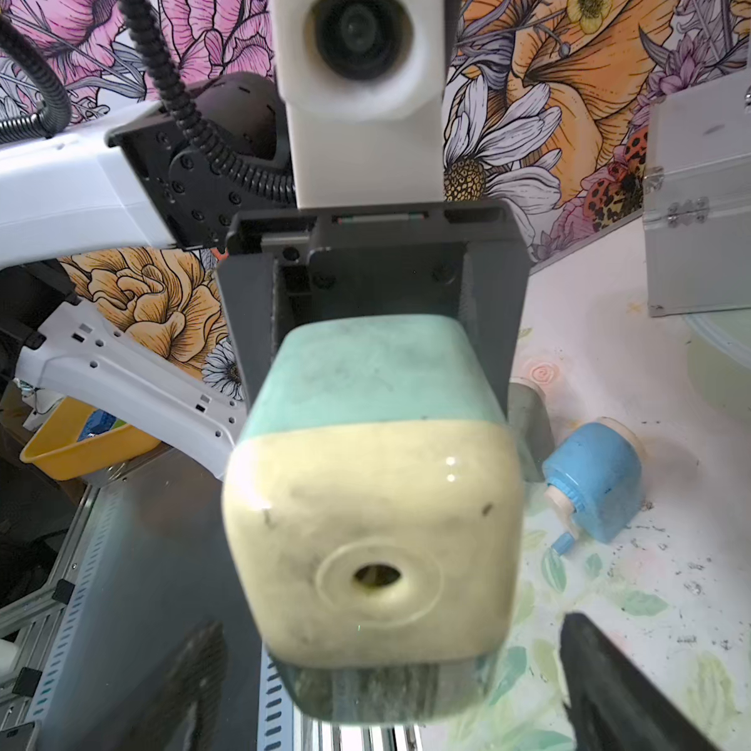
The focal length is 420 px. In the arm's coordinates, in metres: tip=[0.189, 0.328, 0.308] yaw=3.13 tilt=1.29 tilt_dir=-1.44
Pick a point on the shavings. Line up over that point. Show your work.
Shavings: pixel (658, 532)
Where the gripper would land: (393, 632)
Error right in the image ≈ 0.104 m
Error up in the image ≈ 0.144 m
Image right, in the arm's axes = (cos(yaw), sin(yaw)) = (cos(3.13), sin(3.13)) = (-1.000, 0.012)
Image up, in the arm's axes = (-sin(yaw), cos(yaw)) = (-0.012, -1.000)
Move = error right * image right + error up * image up = 0.104 * (-1.000, 0.012) + 0.144 * (-0.012, -1.000) = (-0.106, -0.143) m
Goal = tip + move = (0.189, 0.328) + (-0.106, -0.143) = (0.083, 0.185) m
Distance to move = sqrt((-0.106)^2 + (-0.143)^2) = 0.178 m
Lined up before the move (within 0.02 m)? 0.178 >= 0.02, so no
